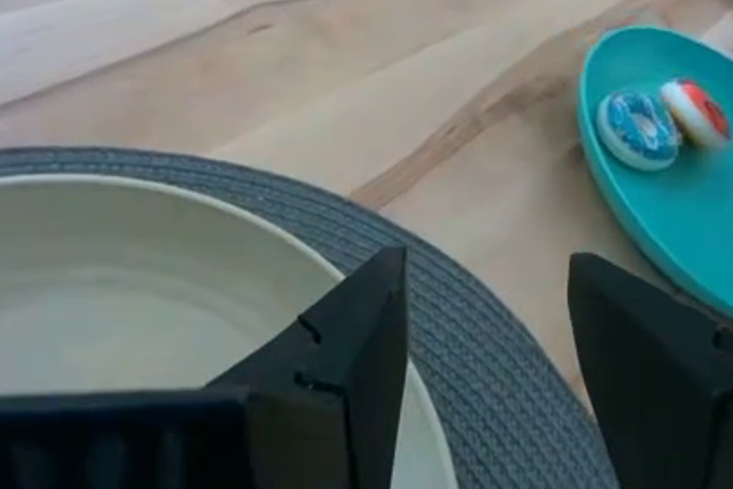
Query: Estimate the distance between the fingertips and the red mini donut. In cm, please. Format: JSON
Result: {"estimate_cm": 27.0}
Query: Right or left: which way to slide the gripper toward the beige plate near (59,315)? Format: JSON
Result: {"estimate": "left"}
Query: Compute the depth of the beige plate in camera coordinates. In cm, please. Format: JSON
Result: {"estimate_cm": 17.0}
